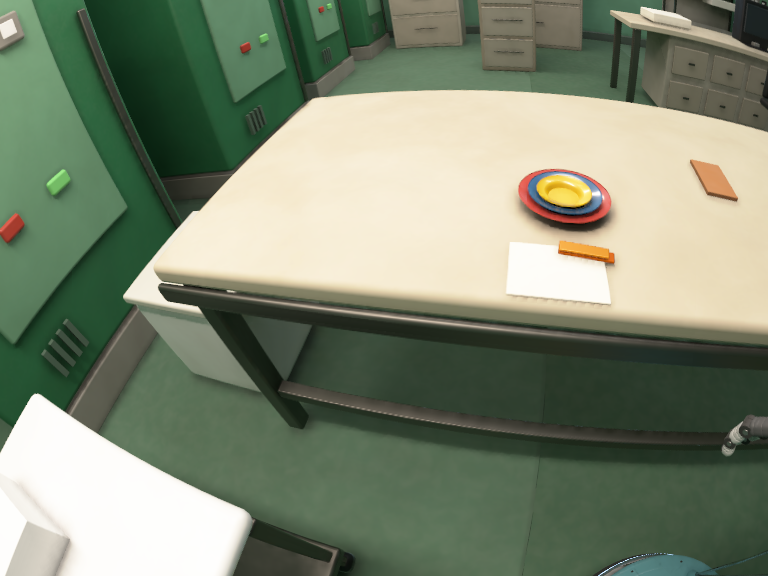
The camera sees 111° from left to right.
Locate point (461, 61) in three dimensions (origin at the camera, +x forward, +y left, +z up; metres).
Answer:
(3.866, -0.862, 2.518)

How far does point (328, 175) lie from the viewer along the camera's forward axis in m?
0.826

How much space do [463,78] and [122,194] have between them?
10.454 ft

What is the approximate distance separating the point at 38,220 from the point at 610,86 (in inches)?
165.71

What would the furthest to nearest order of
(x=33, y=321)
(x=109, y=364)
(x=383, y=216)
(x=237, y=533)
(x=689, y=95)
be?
1. (x=689, y=95)
2. (x=109, y=364)
3. (x=33, y=321)
4. (x=383, y=216)
5. (x=237, y=533)

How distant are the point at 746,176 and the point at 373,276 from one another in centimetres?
91.2

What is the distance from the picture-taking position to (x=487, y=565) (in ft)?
2.820

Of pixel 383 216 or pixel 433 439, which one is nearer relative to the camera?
pixel 383 216

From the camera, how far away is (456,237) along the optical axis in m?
0.620

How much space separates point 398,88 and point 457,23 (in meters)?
1.834

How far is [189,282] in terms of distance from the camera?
0.703m

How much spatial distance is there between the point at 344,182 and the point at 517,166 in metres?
0.355

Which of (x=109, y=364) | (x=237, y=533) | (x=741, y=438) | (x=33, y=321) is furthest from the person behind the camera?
(x=109, y=364)

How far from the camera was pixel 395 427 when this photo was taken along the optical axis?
1203mm

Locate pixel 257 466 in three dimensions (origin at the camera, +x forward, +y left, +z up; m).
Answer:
(1.163, 0.413, -0.583)

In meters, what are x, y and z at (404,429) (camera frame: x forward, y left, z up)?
(1.193, -0.064, -0.445)

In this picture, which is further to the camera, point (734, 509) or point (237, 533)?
point (734, 509)

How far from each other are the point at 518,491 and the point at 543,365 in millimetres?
448

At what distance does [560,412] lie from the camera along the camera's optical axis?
3.694ft

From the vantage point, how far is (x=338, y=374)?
1.375 m

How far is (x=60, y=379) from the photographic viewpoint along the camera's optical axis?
1.150 meters

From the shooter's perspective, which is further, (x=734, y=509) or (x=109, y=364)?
(x=109, y=364)

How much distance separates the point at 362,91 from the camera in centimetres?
348.7
